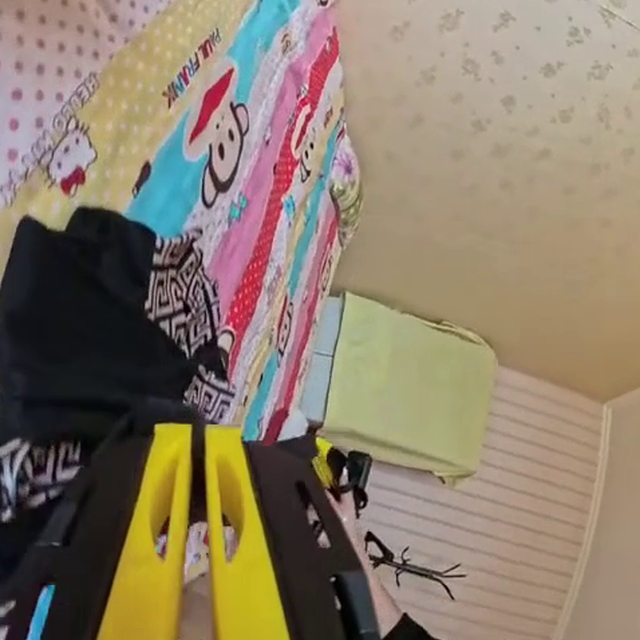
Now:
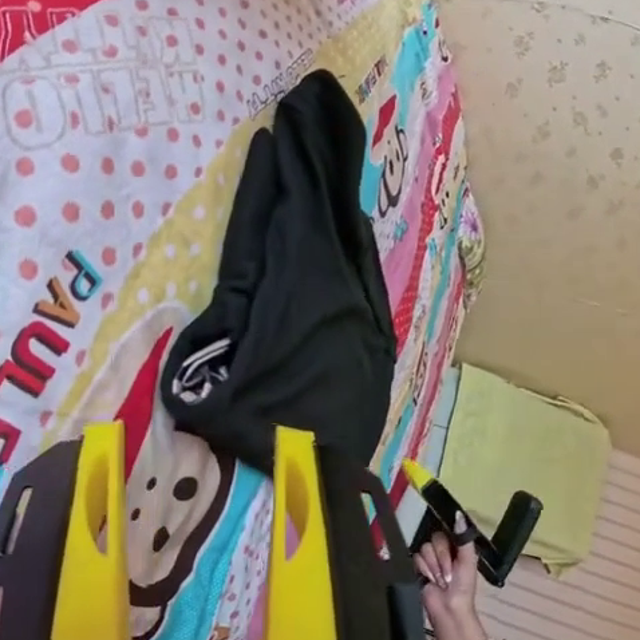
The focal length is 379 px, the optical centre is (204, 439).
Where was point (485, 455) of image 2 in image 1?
[371, 381]
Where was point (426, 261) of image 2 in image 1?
[282, 221]
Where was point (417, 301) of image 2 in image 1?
[268, 267]
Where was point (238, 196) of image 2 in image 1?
[3, 298]
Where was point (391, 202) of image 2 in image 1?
[221, 189]
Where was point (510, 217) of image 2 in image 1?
[389, 156]
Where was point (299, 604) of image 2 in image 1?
moved
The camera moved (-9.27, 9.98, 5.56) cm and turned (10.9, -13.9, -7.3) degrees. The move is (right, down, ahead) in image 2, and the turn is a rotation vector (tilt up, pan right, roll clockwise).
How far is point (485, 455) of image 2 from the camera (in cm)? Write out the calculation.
Same point in image 1: (371, 381)
Lens distortion: too large to triangulate
Depth ≈ 189.4 cm
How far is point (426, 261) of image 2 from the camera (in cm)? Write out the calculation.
Same point in image 1: (282, 221)
Lens distortion: too large to triangulate
Depth ≈ 71.4 cm
